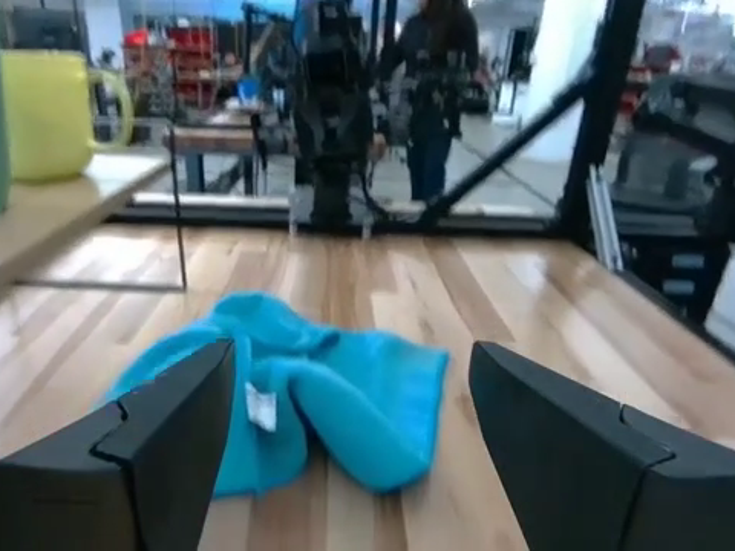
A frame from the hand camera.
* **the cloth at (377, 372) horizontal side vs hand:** Right.
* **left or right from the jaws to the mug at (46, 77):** Left.
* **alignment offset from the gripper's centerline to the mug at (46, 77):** Left by 8.1 inches, up by 2.8 inches.
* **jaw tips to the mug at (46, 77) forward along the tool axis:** 11.2 inches.
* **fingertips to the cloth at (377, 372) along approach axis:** 10.1 inches.
